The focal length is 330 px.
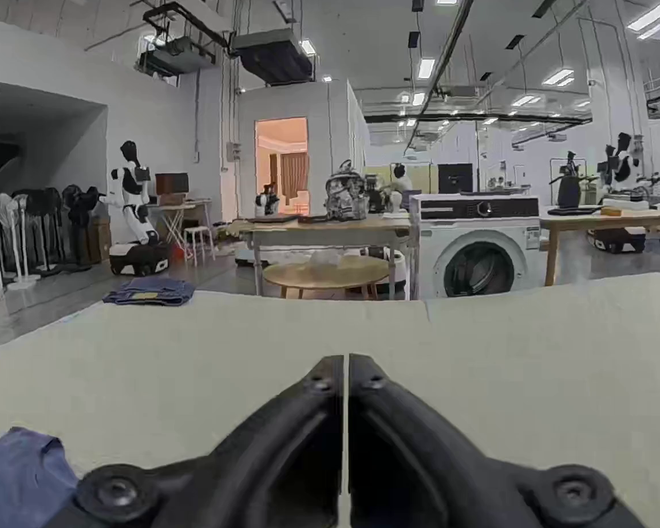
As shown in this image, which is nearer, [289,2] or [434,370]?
[434,370]

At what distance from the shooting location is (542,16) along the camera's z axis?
534.7cm

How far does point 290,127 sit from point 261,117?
66.2 cm

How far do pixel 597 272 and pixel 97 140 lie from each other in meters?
7.053

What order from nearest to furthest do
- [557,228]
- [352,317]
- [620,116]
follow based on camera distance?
[352,317] → [557,228] → [620,116]

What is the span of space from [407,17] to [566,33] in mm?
4045

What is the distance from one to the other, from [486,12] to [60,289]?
31.886ft

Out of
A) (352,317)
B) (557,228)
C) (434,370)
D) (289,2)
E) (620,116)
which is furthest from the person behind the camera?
(289,2)

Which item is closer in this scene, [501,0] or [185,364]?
[185,364]

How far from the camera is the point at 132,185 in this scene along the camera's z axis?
321.8cm

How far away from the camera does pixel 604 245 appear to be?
3.233 meters

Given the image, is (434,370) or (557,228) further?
(557,228)

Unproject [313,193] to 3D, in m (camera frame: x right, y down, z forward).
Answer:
(-0.325, -1.397, 6.408)

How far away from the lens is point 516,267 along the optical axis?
4.563 feet

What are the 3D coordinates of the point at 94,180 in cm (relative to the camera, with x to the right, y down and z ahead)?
(-364.9, -113.5, 406.9)

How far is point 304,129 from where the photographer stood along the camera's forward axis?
252.03 inches

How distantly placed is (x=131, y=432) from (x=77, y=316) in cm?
57.9

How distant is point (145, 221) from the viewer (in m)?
3.424

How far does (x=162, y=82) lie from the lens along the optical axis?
4.953 metres

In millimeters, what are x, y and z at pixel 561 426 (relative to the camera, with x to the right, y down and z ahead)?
(334, 257, 371)

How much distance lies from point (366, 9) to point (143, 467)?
8.354 metres

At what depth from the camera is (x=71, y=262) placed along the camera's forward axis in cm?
379.2

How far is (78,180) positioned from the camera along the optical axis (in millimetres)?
4123
